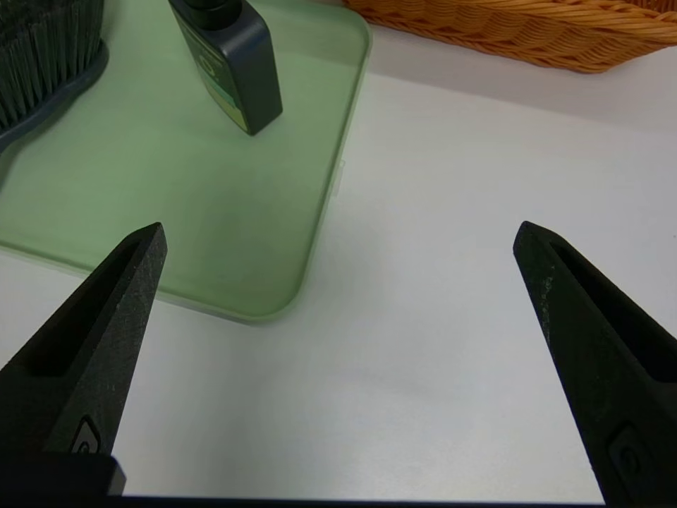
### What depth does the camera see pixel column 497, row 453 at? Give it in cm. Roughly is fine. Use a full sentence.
The camera is separated from pixel column 497, row 453 by 31 centimetres.

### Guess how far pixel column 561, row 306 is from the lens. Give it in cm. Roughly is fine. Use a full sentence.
The range from the camera to pixel column 561, row 306 is 10 centimetres.

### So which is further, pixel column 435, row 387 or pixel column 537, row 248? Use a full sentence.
From the camera's viewpoint, the farther of pixel column 435, row 387 and pixel column 537, row 248 is pixel column 435, row 387.

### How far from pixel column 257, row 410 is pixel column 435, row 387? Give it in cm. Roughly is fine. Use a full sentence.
The actual distance between pixel column 435, row 387 and pixel column 257, row 410 is close to 12 centimetres.

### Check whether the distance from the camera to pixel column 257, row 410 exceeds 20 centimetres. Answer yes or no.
yes

